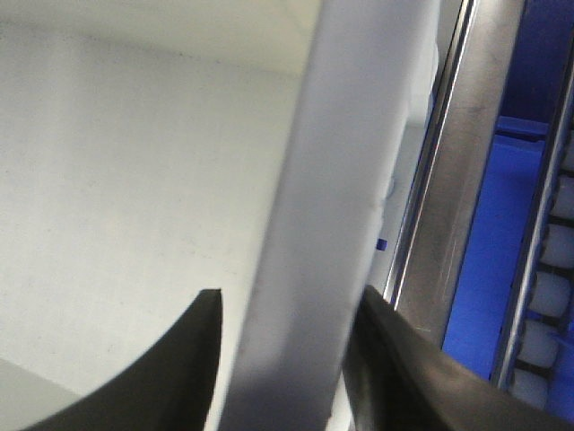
Measured in 3D, the distance from the point at (x=105, y=312) to the point at (x=118, y=67) is 18.2 cm.
The camera sees the point at (x=144, y=67) at a depth of 32.7 cm.
The point at (x=38, y=81) lies at roughly 35.6 cm from the camera.
From the viewpoint of this photo, the point at (x=224, y=229) is 30.5 cm away.
The point at (x=118, y=67) lies at roughly 33.4 cm from the camera.
The distance between the lens and the point at (x=19, y=17) is 33.1 cm.
The point at (x=173, y=215) has a depth from the camera of 31.6 cm.
